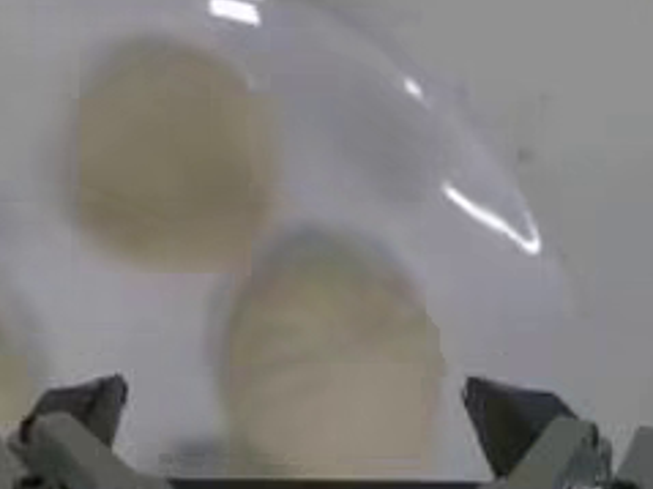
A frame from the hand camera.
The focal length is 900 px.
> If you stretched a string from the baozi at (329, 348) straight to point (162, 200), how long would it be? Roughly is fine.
81 millimeters
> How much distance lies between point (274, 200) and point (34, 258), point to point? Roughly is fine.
89 millimeters
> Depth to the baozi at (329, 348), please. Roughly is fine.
332 millimeters
